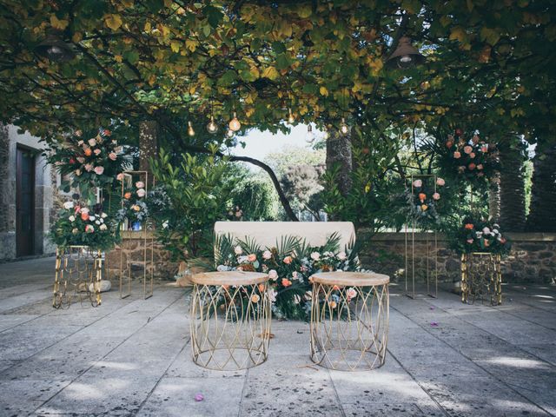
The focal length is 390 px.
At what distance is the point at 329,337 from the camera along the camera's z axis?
353cm

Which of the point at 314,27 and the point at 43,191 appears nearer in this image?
the point at 314,27

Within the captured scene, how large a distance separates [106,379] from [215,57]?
4.70 meters

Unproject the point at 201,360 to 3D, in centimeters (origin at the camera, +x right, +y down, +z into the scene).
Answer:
(-61, 121, 314)

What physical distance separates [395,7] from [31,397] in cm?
490

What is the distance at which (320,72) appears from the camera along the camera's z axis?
6332 mm

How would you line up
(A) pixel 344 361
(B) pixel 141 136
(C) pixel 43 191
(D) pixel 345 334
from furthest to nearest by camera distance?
(C) pixel 43 191 → (B) pixel 141 136 → (D) pixel 345 334 → (A) pixel 344 361

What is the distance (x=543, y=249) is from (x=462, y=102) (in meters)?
3.37

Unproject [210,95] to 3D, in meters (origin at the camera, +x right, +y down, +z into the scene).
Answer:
(-1.22, -2.05, 7.12)

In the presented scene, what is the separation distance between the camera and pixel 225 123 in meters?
9.10

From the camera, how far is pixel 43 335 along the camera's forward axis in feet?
12.5

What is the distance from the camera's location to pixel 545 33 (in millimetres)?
4043

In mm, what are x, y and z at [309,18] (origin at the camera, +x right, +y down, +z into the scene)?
(352, -2110, 4383)

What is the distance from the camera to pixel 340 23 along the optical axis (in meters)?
4.39

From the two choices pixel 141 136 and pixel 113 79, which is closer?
pixel 113 79

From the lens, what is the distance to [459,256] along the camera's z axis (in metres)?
7.44

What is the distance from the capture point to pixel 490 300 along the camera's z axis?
579cm

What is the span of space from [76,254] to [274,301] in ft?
38.5

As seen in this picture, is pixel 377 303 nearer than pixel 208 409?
No

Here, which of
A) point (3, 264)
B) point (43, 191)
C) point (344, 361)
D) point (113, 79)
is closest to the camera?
point (344, 361)

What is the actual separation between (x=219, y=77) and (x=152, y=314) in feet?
12.4

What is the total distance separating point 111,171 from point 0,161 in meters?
7.04

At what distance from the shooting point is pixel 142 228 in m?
7.27
